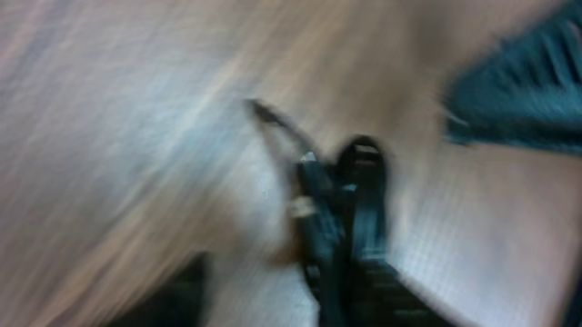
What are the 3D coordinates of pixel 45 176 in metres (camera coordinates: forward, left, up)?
(0.166, 0.140, -0.007)

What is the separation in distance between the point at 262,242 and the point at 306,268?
0.036 metres

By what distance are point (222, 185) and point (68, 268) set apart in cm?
9.7

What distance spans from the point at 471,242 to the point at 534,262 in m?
0.075

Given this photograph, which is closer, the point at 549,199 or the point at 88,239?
the point at 88,239

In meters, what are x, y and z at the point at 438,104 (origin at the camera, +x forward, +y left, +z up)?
(0.246, -0.123, 0.050)

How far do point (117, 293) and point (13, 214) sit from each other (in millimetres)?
71

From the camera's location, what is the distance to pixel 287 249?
204mm

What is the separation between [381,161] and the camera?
0.227 meters

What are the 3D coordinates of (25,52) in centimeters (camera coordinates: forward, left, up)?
(16.6, 15.2, 6.4)

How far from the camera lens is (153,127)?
18.3 cm

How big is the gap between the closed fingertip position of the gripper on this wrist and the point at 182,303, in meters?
0.033

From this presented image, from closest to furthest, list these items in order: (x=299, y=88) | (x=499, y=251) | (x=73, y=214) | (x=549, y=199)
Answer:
(x=73, y=214), (x=299, y=88), (x=499, y=251), (x=549, y=199)

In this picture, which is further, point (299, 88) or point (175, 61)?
point (299, 88)

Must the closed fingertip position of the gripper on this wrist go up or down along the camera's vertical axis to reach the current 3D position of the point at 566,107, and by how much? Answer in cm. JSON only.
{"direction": "up", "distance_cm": 5.2}

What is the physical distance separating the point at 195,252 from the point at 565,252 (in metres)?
0.335

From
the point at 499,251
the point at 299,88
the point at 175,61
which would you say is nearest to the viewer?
the point at 175,61

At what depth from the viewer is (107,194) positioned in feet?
0.572

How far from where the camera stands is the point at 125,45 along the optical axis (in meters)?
0.181

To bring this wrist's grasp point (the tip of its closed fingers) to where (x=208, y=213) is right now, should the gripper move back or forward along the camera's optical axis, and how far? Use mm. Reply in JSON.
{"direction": "forward", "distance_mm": 95}

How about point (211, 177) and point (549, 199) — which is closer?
point (211, 177)

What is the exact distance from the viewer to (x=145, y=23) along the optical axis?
18.5 cm

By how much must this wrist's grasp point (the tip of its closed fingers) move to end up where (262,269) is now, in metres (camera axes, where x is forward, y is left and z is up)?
(0.103, 0.019, -0.037)

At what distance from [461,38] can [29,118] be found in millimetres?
322

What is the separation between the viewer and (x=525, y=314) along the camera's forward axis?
261 mm

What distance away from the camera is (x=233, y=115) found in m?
0.198

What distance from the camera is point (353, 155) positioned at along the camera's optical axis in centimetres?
21.7
